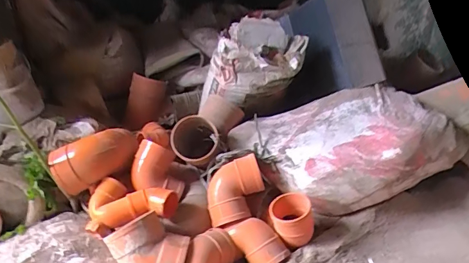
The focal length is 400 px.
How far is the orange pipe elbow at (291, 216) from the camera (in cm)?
88.4
